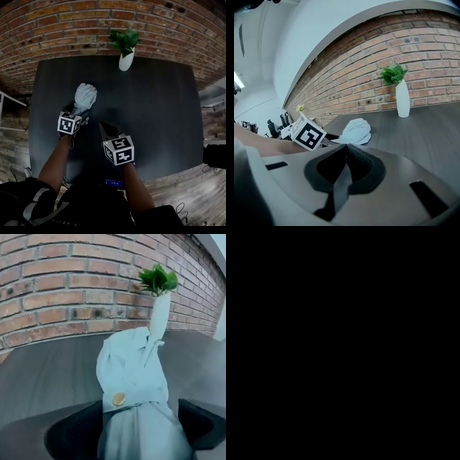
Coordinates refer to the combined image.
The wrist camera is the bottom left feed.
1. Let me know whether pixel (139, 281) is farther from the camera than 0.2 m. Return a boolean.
true
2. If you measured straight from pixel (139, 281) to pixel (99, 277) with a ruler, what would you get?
approx. 0.177 m
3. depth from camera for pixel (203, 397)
approx. 0.109 m
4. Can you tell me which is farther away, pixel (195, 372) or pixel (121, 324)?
pixel (121, 324)
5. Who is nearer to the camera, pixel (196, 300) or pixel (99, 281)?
pixel (99, 281)
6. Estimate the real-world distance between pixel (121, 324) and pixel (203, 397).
approx. 0.412 m
